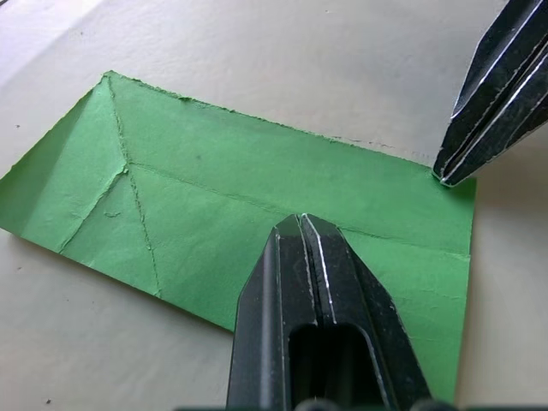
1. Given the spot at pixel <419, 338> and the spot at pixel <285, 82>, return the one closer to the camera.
The spot at pixel <419, 338>
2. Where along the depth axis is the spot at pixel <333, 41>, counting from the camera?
0.151 m
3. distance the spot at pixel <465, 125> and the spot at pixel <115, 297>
0.114 m
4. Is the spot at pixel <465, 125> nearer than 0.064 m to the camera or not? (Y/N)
N
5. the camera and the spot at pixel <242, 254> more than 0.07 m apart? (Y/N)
Y
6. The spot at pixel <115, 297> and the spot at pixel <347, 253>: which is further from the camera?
The spot at pixel <115, 297>
